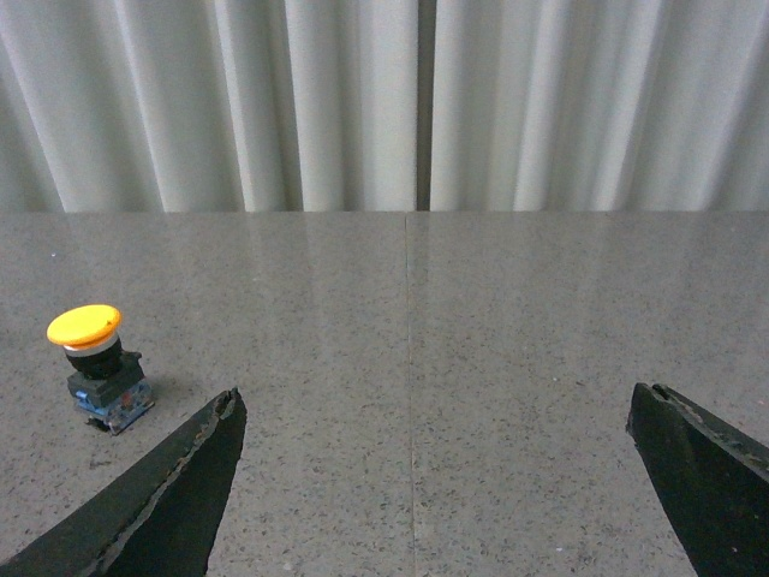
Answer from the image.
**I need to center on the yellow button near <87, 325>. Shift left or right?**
left

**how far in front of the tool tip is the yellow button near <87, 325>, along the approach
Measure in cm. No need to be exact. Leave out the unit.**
15

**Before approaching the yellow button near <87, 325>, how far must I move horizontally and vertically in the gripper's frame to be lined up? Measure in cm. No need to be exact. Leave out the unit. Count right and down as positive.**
[-18, 8]

